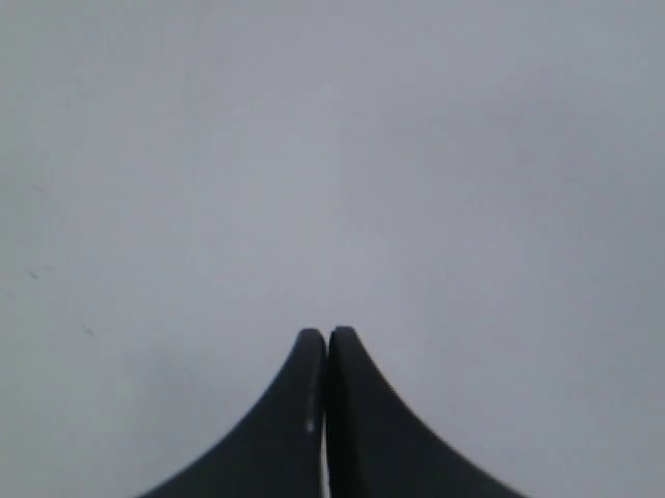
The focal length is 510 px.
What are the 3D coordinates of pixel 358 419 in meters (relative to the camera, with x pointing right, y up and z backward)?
(0.004, -0.029, -0.078)

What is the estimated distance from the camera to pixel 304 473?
0.209ft

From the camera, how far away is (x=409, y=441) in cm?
7.3

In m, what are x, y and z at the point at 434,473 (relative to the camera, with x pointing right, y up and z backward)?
(0.013, -0.030, -0.064)

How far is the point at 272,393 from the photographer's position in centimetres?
8.6

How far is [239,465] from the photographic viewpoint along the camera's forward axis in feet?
0.214

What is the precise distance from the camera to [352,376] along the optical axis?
9.2 cm

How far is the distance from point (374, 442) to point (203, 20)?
329 millimetres

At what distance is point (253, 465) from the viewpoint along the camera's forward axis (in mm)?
65

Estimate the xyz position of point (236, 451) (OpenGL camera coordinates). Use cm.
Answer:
(-1.3, -3.0, -6.9)

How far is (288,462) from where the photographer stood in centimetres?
6.6

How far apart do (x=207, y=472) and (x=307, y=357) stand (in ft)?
0.123

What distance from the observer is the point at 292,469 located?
0.211ft

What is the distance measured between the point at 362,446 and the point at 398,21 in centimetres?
31.7

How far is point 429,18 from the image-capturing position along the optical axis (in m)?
0.337
